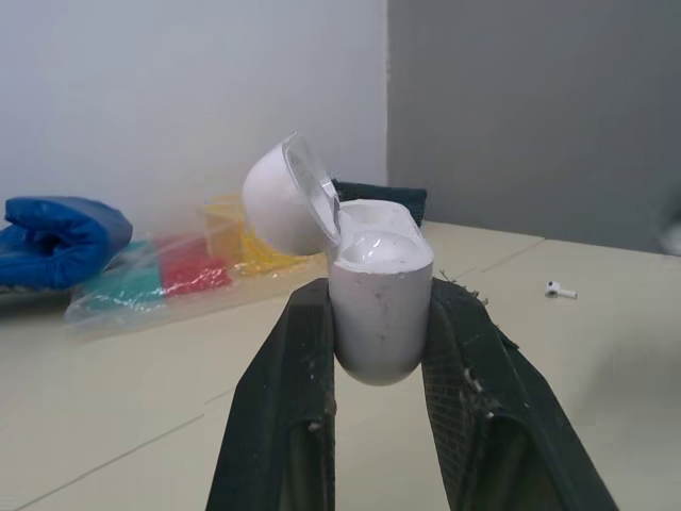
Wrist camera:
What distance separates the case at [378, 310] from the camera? 7.5 cm
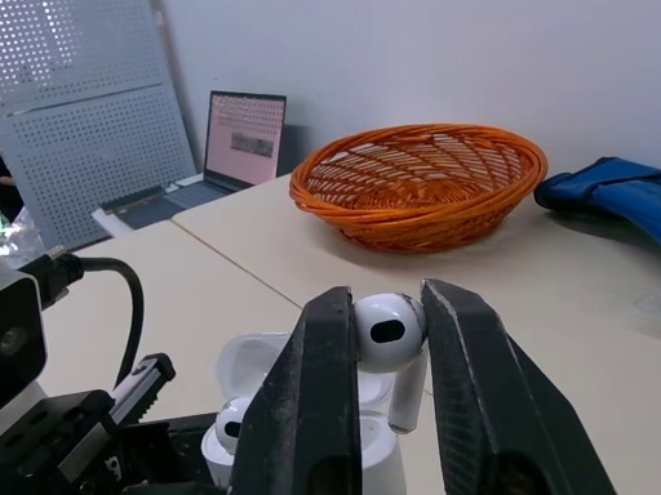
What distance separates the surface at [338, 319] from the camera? 8.1 cm
